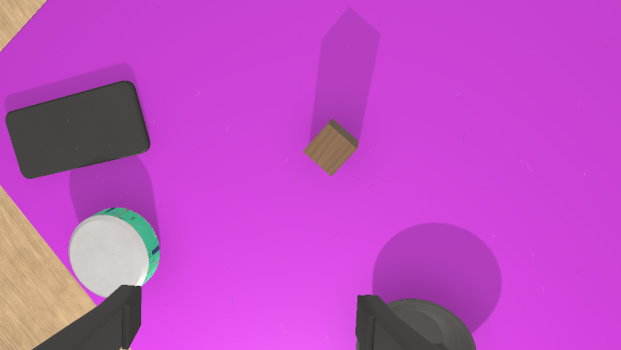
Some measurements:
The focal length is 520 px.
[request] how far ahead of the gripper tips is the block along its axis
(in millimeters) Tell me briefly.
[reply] Still 272 millimeters.
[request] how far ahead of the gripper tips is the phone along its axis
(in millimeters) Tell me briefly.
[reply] Still 358 millimeters.
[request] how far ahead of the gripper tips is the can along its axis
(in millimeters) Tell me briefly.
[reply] Still 331 millimeters.
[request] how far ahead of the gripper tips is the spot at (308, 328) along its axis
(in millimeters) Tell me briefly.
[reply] Still 330 millimeters.
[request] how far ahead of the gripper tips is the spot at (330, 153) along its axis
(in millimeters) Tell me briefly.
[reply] Still 272 millimeters.
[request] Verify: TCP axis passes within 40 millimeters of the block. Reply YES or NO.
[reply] NO
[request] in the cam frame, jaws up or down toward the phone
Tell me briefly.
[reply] It's up.
